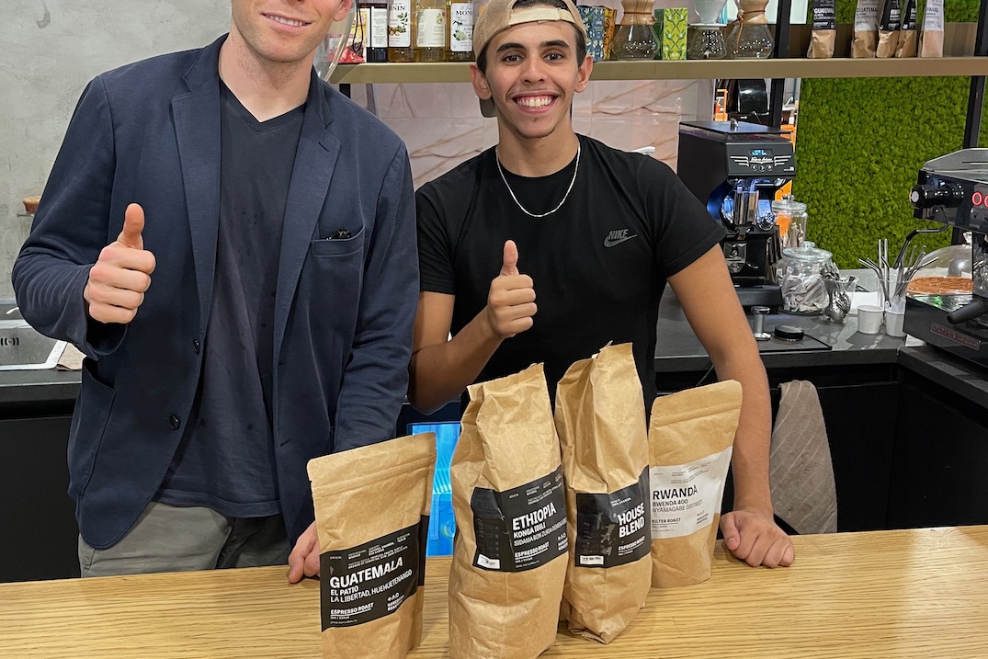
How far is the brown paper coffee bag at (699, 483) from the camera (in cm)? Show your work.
Endpoints: (699, 387), (668, 588)
True size ~ 25.5 cm
Apparent size = sqrt((699 - 668)**2 + (588 - 387)**2) = 203 px
Focal length ~ 1010 px
Distance from the camera = focal length * true size / apparent size = 1010 * 25.5 / 203 = 126.9 cm
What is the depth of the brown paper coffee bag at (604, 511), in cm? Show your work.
Endpoints: (598, 352), (610, 641)
True size ~ 33.1 cm
Apparent size = sqrt((610 - 598)**2 + (641 - 352)**2) = 289 px
Distance from the camera = focal length * true size / apparent size = 1010 * 33.1 / 289 = 115.7 cm
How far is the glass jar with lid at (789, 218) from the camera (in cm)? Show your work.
Endpoints: (787, 196), (798, 246)
True size ~ 16.4 cm
Apparent size = sqrt((798 - 787)**2 + (246 - 196)**2) = 51 px
Distance from the camera = focal length * true size / apparent size = 1010 * 16.4 / 51 = 324.8 cm
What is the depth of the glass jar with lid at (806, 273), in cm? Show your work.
Endpoints: (806, 241), (806, 314)
True size ~ 22.2 cm
Apparent size = 314 - 241 = 73 px
Distance from the camera = focal length * true size / apparent size = 1010 * 22.2 / 73 = 307.2 cm
